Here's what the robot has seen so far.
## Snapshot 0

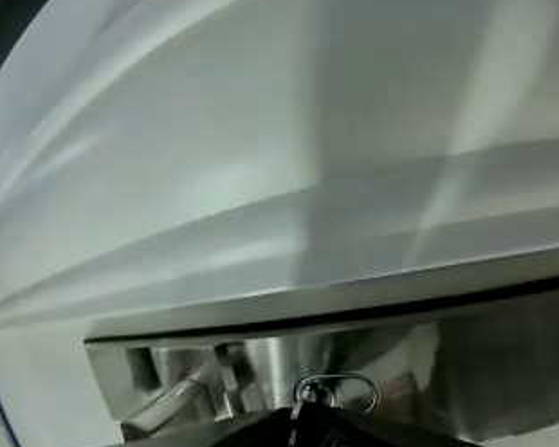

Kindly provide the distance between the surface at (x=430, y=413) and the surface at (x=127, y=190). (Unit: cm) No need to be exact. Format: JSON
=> {"result_cm": 17}
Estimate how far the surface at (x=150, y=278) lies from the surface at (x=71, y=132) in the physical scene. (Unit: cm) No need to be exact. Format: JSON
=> {"result_cm": 8}
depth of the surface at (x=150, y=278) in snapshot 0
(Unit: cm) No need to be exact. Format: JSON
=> {"result_cm": 11}
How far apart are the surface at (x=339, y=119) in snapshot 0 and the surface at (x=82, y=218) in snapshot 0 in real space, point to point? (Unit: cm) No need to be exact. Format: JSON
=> {"result_cm": 12}
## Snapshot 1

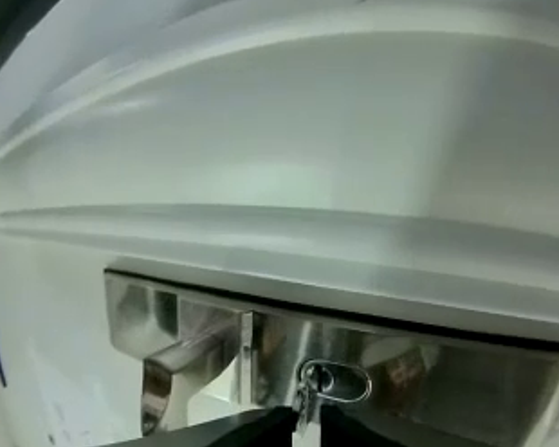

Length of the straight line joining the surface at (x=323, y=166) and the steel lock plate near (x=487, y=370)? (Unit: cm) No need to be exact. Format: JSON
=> {"result_cm": 12}
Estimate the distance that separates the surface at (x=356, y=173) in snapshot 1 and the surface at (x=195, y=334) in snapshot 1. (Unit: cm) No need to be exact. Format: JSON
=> {"result_cm": 14}
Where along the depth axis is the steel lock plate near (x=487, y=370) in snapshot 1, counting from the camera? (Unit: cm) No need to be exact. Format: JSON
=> {"result_cm": 10}
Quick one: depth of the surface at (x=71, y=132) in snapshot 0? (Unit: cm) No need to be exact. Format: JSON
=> {"result_cm": 11}
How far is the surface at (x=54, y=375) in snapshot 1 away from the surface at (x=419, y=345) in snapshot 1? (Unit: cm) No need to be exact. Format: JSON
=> {"result_cm": 44}
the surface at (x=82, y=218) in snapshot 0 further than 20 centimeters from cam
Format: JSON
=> {"result": false}
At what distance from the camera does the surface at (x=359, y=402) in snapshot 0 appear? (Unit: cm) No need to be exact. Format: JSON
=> {"result_cm": 11}
